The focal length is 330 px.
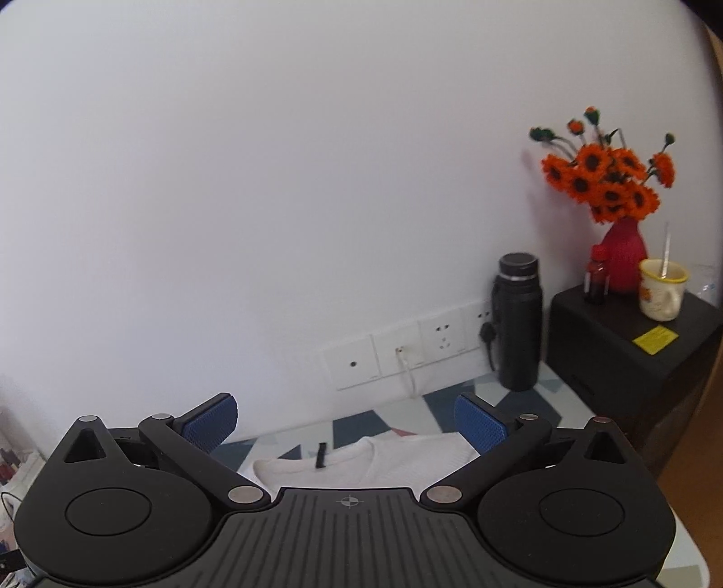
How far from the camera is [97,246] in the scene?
0.47 metres

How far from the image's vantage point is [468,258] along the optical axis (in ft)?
1.83

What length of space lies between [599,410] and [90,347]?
3.227ft

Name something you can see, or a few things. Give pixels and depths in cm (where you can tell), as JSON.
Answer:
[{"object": "glossy mug", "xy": [662, 289]}, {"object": "matt black bottle", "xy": [519, 321], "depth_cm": 51.1}]

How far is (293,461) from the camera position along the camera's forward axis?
0.56 m

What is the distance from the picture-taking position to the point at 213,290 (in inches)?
21.00

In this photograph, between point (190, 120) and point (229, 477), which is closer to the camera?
point (229, 477)

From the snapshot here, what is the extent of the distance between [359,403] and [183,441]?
1.937ft

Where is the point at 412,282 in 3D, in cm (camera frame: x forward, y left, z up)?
(56.4, -11.4, 5.4)

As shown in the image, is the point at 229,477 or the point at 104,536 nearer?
the point at 104,536

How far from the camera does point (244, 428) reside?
64.4cm

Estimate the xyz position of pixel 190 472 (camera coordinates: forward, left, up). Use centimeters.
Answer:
(6.2, 3.4, -3.4)

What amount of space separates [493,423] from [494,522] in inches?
2.21

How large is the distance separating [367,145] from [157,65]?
1.233 feet

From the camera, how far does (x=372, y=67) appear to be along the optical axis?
0.42m

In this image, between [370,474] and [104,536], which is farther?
[370,474]

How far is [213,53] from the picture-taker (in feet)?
1.23

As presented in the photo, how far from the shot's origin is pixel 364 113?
449 mm
